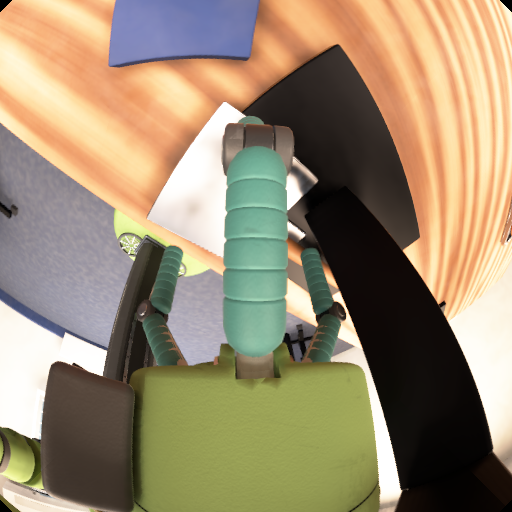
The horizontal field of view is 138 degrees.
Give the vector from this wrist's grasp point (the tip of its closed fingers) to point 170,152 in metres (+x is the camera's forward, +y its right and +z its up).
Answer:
(0.022, -0.063, 0.064)

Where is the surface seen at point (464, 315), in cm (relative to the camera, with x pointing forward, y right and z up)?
(203.1, 316.3, -90.2)

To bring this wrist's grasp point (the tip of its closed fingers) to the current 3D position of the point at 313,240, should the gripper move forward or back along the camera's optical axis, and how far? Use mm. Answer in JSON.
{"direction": "forward", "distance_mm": 89}

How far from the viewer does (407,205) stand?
196mm

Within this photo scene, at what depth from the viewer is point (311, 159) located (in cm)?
15.6

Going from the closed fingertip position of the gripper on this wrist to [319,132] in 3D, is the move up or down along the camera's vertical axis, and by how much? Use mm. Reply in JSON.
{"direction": "up", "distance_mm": 74}

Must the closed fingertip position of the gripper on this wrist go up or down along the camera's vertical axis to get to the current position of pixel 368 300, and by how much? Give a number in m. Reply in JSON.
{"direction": "down", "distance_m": 0.048}

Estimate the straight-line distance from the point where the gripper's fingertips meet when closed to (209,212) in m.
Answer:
0.06

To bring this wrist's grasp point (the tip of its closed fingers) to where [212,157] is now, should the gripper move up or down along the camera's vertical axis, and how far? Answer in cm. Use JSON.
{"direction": "up", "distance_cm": 5.2}

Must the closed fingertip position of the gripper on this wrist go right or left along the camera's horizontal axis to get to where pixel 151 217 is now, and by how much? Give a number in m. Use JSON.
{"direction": "left", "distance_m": 0.086}

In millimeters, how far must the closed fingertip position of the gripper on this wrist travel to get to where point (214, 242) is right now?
79

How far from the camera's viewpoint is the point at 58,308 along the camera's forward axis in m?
1.48

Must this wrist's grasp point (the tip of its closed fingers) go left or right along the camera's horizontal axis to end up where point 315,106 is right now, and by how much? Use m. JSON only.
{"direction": "right", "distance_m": 0.051}

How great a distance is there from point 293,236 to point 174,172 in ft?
0.40

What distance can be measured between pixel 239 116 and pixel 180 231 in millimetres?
112

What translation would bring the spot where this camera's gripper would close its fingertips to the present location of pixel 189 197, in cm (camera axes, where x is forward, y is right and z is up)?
(3.6, -4.7, 2.7)

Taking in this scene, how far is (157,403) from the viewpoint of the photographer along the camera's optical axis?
0.03 meters

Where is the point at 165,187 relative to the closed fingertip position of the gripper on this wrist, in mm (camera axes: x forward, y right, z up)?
(26, -65, 34)

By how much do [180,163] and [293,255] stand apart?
0.399ft

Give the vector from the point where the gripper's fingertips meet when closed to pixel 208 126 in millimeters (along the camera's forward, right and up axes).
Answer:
(-2, -26, 69)
